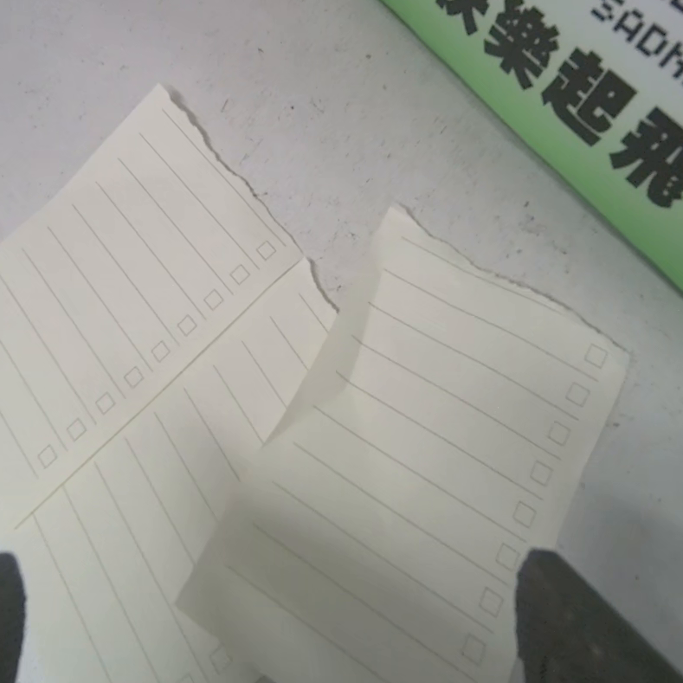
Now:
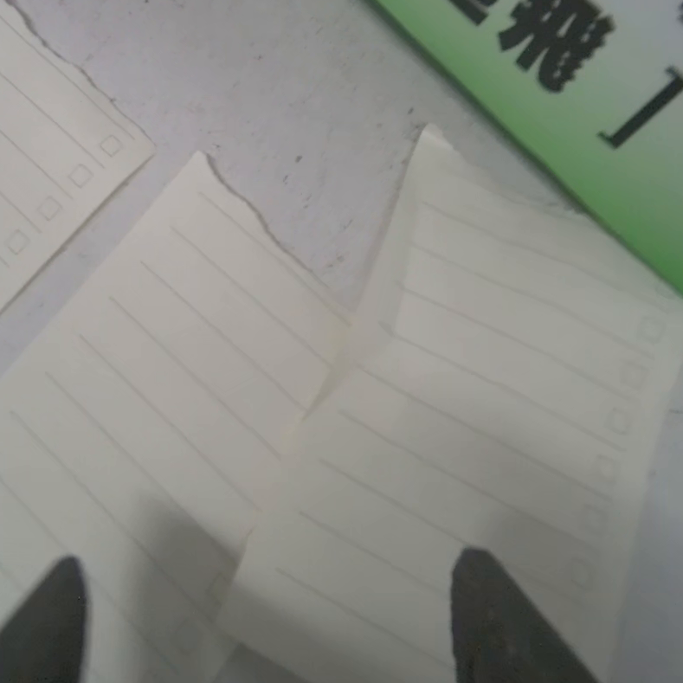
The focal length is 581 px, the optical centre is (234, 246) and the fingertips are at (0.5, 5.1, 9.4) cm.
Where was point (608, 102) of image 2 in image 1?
out of view
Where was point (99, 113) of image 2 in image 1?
[256, 220]
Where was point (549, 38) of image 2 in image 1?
[658, 163]
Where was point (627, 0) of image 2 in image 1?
out of view
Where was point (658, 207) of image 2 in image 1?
out of view
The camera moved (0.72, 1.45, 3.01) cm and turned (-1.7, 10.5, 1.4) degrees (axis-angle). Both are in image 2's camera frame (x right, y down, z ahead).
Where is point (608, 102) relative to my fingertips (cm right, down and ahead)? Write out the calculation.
In image 1: out of view, so can't triangulate
Depth ~ 11.7 cm
Right of the camera ~ 7.5 cm
Down from the camera ~ -2.7 cm
Offset = (right, down, depth) - fingertips = (7.5, -2.7, 11.7) - (0.5, 5.1, 9.4) = (7.0, -7.8, 2.3) cm
Between the fingers? no
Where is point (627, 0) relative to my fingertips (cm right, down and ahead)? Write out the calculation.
In image 1: out of view, so can't triangulate
Depth ~ 10.5 cm
Right of the camera ~ 7.1 cm
Down from the camera ~ -4.2 cm
Offset = (right, down, depth) - fingertips = (7.1, -4.2, 10.5) - (0.5, 5.1, 9.4) = (6.6, -9.3, 1.1) cm
Between the fingers? no
